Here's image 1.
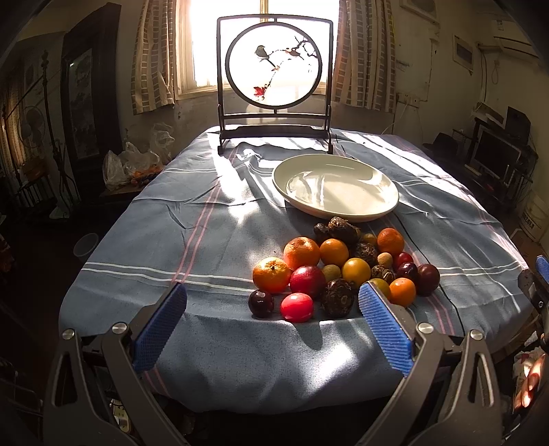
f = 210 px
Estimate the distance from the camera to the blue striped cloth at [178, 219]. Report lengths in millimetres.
It's 345 mm away.

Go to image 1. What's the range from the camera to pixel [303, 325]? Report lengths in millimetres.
Somewhere near 186 mm.

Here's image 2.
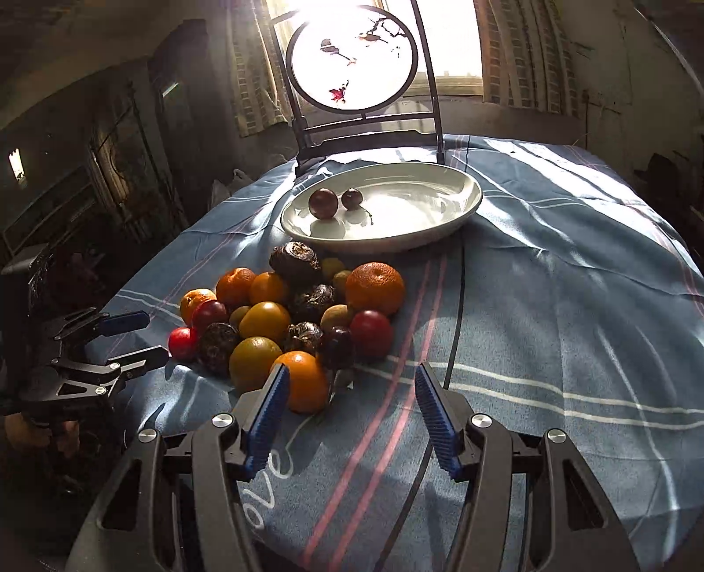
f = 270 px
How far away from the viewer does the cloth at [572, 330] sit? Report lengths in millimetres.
Roughly 152 mm.

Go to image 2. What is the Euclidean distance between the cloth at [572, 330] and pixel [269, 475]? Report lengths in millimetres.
Around 224 mm, point to point.

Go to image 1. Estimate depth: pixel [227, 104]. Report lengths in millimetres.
Somewhere near 1180 mm.

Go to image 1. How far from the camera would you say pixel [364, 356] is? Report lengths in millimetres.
About 154 mm from the camera.

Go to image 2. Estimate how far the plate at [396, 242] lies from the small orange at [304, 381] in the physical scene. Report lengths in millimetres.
The distance is about 146 mm.

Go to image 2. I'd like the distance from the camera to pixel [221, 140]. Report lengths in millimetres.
1382 mm from the camera.

